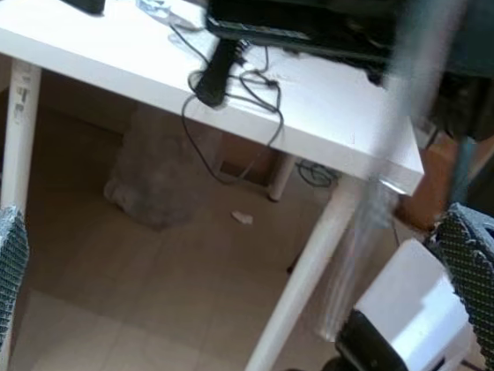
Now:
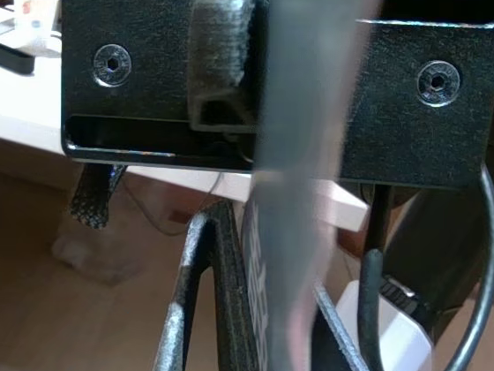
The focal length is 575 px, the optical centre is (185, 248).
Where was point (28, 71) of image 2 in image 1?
[98, 12]
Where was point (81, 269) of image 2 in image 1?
[131, 212]
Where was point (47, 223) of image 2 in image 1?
[100, 165]
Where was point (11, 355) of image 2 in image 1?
[60, 288]
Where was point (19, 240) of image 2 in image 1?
[73, 179]
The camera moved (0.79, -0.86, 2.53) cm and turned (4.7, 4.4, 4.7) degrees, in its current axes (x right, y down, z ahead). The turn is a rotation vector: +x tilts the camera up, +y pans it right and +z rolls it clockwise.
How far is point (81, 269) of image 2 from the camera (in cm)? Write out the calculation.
Match in image 1: (131, 212)
Lens distortion: small
Without the rotation = (131, 212) rotated by (-4.7, -4.4, -4.7) degrees = (85, 265)
Disparity in x = 85 - 81 = 4 px, too small to triangulate
Depth ≈ 163.1 cm
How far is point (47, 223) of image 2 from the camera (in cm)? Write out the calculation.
Match in image 1: (100, 165)
Lens distortion: small
Without the rotation = (100, 165) rotated by (-4.7, -4.4, -4.7) degrees = (50, 221)
Disparity in x = 50 - 47 = 3 px, too small to triangulate
Depth ≈ 178.4 cm
